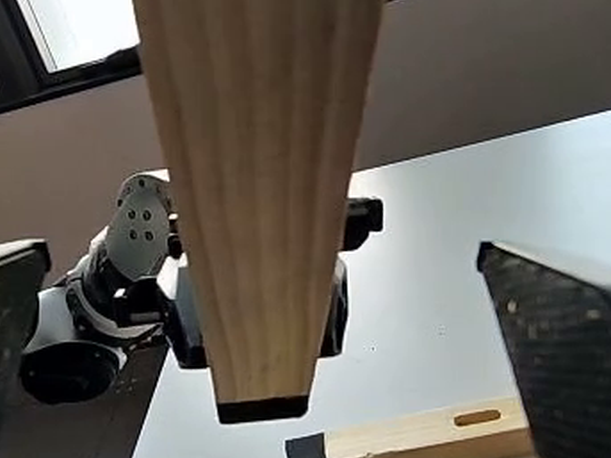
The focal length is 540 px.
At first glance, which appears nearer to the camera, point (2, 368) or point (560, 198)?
point (2, 368)

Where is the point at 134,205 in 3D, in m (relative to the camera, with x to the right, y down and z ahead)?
(-0.111, -0.015, 0.346)

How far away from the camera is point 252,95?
0.076 metres

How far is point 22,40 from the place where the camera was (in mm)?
1416

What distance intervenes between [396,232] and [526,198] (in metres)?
0.158

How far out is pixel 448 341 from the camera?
45.9 cm

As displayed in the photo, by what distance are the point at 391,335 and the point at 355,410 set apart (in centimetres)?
9.0

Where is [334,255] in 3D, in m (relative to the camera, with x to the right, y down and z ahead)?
(0.006, 0.006, 0.115)

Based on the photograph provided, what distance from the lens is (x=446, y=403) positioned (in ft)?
1.310

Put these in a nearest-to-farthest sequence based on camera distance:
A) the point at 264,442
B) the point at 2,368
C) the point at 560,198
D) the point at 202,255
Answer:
the point at 2,368 < the point at 202,255 < the point at 264,442 < the point at 560,198

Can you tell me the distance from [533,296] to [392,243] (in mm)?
559

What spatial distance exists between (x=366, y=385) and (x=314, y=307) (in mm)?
331

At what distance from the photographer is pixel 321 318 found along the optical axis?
13.0cm

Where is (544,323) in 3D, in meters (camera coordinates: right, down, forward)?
(0.035, 0.014, 0.081)

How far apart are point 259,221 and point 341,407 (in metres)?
0.352

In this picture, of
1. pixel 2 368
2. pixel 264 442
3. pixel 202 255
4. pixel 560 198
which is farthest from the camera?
pixel 560 198

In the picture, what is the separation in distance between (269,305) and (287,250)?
0.065ft

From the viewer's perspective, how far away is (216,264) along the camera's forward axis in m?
0.110

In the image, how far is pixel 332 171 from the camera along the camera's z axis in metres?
0.093

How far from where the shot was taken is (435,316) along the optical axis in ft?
1.620

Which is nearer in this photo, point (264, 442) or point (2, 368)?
point (2, 368)

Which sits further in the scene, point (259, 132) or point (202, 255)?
point (202, 255)

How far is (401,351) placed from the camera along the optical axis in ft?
1.508
